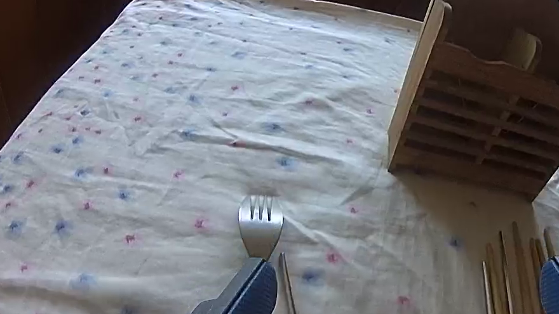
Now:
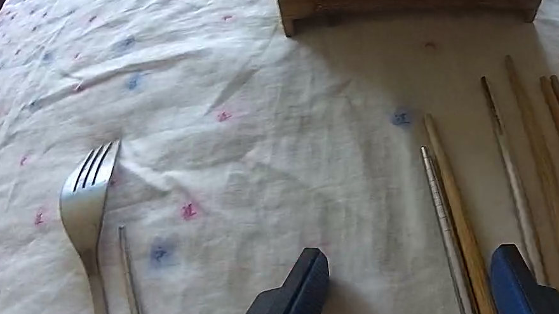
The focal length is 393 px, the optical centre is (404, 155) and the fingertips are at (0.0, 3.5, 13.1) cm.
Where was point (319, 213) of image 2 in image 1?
[408, 280]
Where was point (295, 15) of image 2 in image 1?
[400, 161]
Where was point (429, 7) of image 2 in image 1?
[477, 181]
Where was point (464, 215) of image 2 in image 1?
[499, 298]
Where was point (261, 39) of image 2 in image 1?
[373, 167]
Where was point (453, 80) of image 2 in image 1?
[483, 228]
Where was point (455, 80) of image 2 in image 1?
[484, 228]
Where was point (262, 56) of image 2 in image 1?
[376, 180]
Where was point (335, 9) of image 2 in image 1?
[425, 165]
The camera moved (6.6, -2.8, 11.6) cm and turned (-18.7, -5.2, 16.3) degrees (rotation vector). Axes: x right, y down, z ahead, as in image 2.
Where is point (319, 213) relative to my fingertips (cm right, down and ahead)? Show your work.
Match in image 1: (408, 280)
Lens distortion: small
Without the rotation = (408, 280) rotated by (18.7, 5.2, -16.3) degrees = (459, 139)
Disparity in x = 459 - 319 = 140 px
Pixels from centre = 459 - 404 = 55 px
Depth = (focal length * move right - pixels from centre * move ahead) / disparity = (393 * 6.6 - 55 * 11.6) / 140 = (2593.8 - 638) / 140 = 1955.8 / 140 = 14.0 cm
Right of the camera = (x - centre x) * depth / focal length = (319 - 404) * 14.0 / 393 = -3.0 cm
Down from the camera = (y - centre y) * depth / focal length = (213 - 155) * 14.0 / 393 = 2.1 cm
From the fingertips = (right, down, depth) - fingertips = (-3.0, 2.1, 14.0) - (0.0, 3.5, 13.1) = (-3.0, -1.4, 0.9) cm
Would closing now pinch that exact spot? maybe
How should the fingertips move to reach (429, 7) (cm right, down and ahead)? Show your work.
Match in image 1: (477, 181)
Lens distortion: small
Without the rotation = (477, 181) rotated by (18.7, 5.2, -16.3) degrees = (504, 22)
Disparity in x = 504 - 429 = 75 px
Pixels from centre = 504 - 404 = 100 px
Depth = (focal length * move right - pixels from centre * move ahead) / disparity = (393 * 6.6 - 100 * 11.6) / 75 = (2593.8 - 1160) / 75 = 1433.8 / 75 = 19.1 cm
Right of the camera ~ 1.3 cm
Down from the camera ~ -7.6 cm
From the fingertips = (right, down, depth) - fingertips = (1.3, -7.6, 19.1) - (0.0, 3.5, 13.1) = (1.3, -11.1, 6.0) cm
Would closing now pinch that exact spot? no
